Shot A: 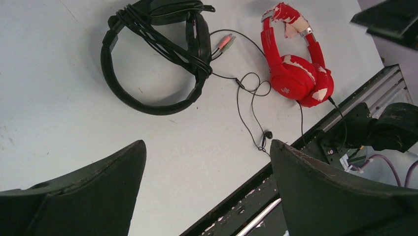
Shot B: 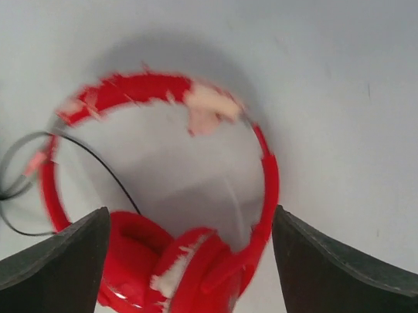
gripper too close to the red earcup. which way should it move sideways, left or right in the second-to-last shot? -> left
